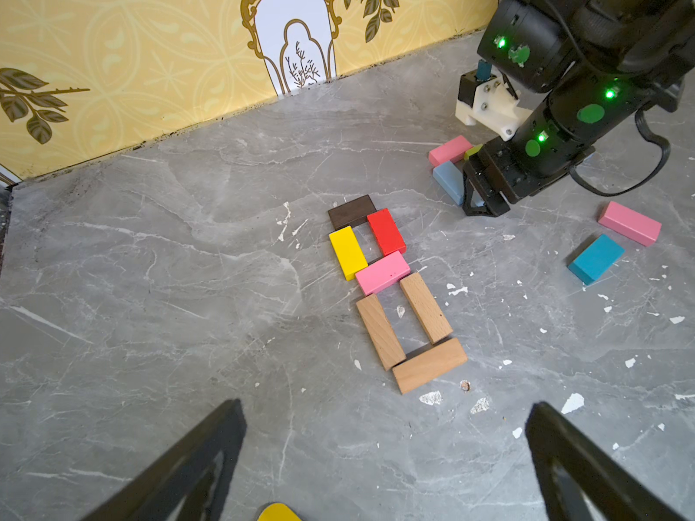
(1) For the dark brown block at (349, 214), what's the left/right correction for the gripper?
Solution: Roughly 39 mm left.
(2) Should the TCP slide left or right to align with the yellow block at (344, 241)?
Solution: It's left for the yellow block at (344, 241).
(3) What side-to-side motion aligns the claw with the teal block at (604, 252)?
Solution: From here, 261 mm right.
